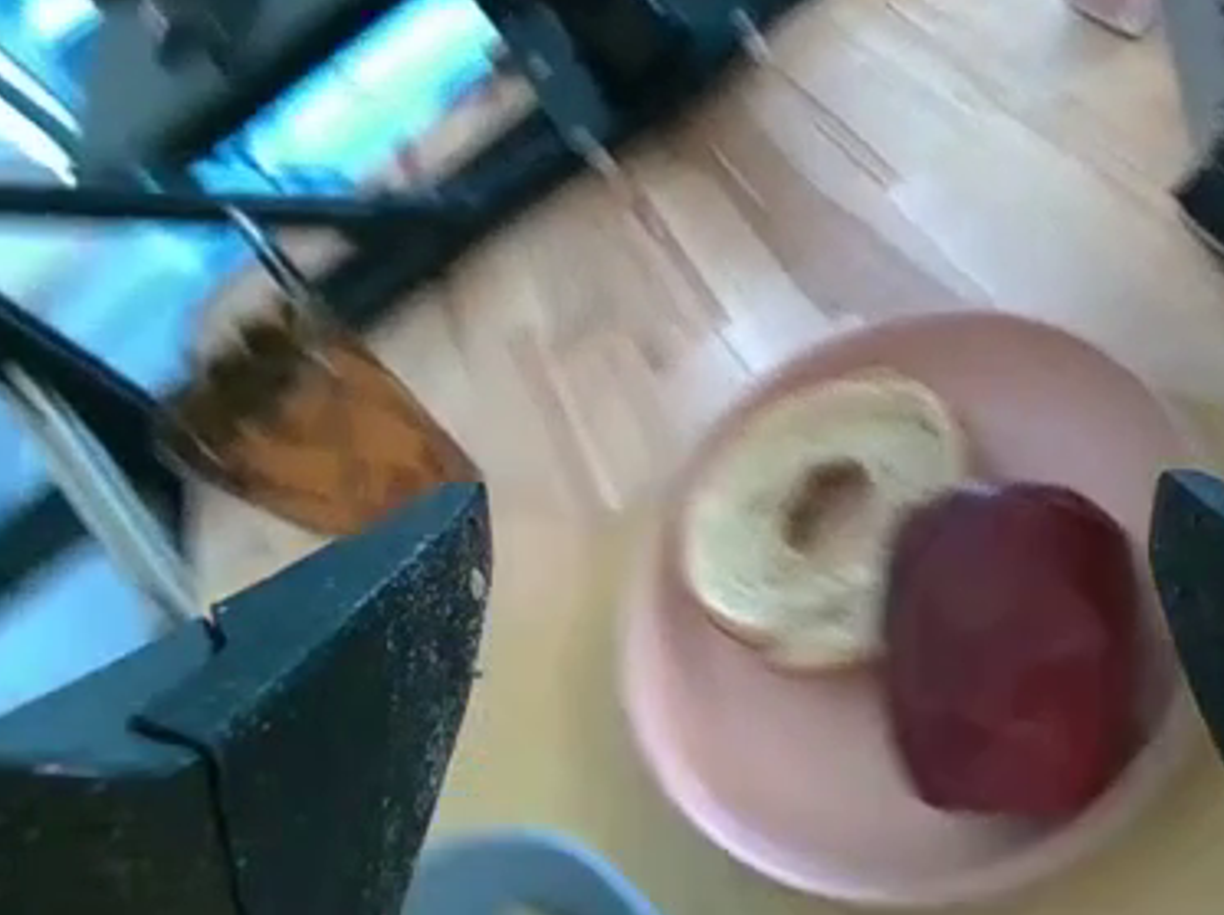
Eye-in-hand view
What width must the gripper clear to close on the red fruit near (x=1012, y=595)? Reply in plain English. Roughly 6.1 centimetres.
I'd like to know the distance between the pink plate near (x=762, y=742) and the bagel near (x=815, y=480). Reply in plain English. Around 9.0 centimetres, point to point.
